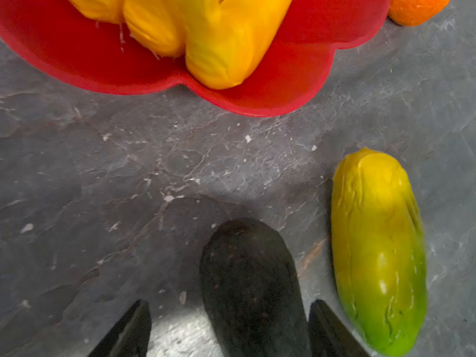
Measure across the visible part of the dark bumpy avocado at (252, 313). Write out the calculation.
Physical span ≈ 4.5 cm
Edge pixels: (211, 322), (302, 303)
Span in the image = sqrt((302 - 211)^2 + (322 - 303)^2) = 93 px
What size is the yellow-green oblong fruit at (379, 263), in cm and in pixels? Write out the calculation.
Physical span ≈ 11.7 cm
Edge pixels: (371, 150), (386, 355)
Span in the image = sqrt((386 - 371)^2 + (355 - 150)^2) = 206 px
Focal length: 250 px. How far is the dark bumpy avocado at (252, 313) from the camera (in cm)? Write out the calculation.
Distance from the camera = focal length * physical span / span in the image = 250 * 4.5 / 93 = 12.1 cm
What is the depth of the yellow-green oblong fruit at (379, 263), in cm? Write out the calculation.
Distance from the camera = focal length * physical span / span in the image = 250 * 11.7 / 206 = 14.2 cm
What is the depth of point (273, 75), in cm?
14.1
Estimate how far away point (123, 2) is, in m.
0.10
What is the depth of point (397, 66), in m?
0.22
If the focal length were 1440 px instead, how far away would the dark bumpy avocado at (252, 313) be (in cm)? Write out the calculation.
Distance from the camera = focal length * physical span / span in the image = 1440 * 4.5 / 93 = 69.7 cm
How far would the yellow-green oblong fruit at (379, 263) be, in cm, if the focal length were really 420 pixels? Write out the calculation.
Distance from the camera = focal length * physical span / span in the image = 420 * 11.7 / 206 = 23.9 cm
